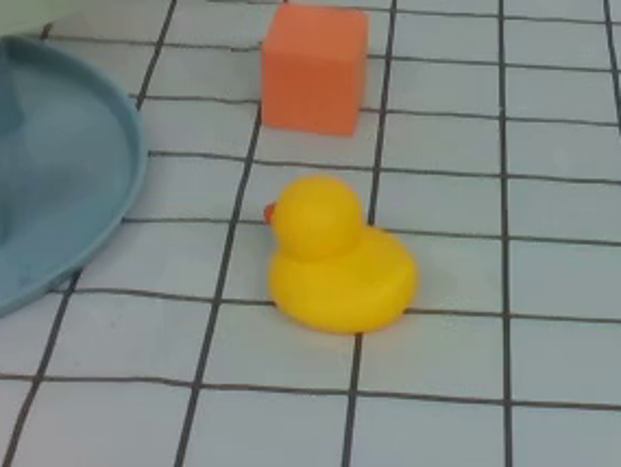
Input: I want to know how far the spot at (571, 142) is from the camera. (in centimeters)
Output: 53.4 cm
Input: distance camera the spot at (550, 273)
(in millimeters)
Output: 468 mm
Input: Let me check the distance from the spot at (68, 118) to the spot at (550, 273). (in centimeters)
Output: 20.2 cm
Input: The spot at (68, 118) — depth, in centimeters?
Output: 53.7 cm
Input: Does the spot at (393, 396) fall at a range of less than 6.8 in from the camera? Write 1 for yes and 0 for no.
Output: 0
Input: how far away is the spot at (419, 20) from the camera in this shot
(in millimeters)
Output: 609 mm
